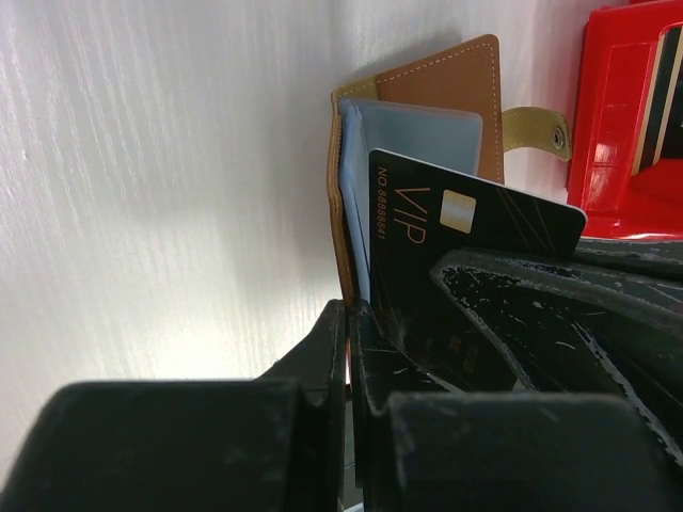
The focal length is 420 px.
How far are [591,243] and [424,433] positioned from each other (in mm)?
83

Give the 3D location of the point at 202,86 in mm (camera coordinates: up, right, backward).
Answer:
(63, -54, -154)

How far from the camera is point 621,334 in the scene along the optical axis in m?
0.09

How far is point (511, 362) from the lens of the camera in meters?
0.11

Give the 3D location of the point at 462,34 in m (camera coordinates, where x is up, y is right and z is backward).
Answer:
(0.102, 0.053, -0.190)

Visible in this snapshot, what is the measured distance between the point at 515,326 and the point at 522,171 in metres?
0.17

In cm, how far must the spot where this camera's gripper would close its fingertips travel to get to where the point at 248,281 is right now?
7.2

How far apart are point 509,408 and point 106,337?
0.19 meters

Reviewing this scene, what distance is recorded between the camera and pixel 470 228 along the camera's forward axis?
10.7cm

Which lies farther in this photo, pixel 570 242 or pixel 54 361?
pixel 54 361

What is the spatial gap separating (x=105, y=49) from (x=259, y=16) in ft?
0.18

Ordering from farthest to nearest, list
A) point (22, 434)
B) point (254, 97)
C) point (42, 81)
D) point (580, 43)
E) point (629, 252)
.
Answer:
point (580, 43) → point (22, 434) → point (254, 97) → point (42, 81) → point (629, 252)

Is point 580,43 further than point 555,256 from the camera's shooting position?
Yes

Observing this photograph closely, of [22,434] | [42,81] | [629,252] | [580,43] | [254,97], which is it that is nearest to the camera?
[629,252]

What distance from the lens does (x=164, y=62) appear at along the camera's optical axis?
14.6 cm

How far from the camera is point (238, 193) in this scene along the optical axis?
0.589 ft

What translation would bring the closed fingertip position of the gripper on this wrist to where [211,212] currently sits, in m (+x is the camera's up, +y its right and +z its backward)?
(0.038, -0.059, -0.029)

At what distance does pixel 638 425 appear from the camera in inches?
1.25

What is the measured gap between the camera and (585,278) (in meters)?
0.09

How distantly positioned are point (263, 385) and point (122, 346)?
7.25 inches

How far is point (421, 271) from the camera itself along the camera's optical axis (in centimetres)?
12.4

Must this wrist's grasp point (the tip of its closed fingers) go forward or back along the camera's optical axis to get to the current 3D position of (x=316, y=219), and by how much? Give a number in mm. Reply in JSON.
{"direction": "forward", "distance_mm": 53}

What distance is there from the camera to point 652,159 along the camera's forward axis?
25.8 centimetres

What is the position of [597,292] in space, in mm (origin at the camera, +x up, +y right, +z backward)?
(-7, 52, -85)

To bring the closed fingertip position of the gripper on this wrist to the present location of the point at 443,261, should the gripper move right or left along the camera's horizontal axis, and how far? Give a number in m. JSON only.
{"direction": "right", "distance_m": 0.026}

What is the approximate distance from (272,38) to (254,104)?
0.082 ft

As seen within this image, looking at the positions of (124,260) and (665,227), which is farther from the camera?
(665,227)
